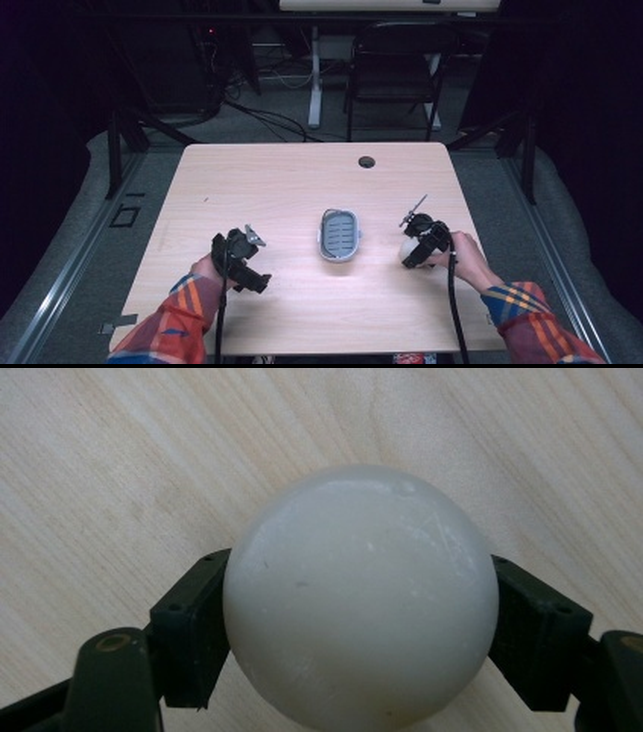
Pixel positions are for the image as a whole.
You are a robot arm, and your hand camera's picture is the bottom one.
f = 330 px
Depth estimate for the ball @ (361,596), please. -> 69 millimeters
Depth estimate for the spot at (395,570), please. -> 69 millimeters
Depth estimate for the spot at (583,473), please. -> 105 millimeters
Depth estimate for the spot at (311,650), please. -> 71 millimeters
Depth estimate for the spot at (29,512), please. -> 106 millimeters
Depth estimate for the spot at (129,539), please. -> 107 millimeters
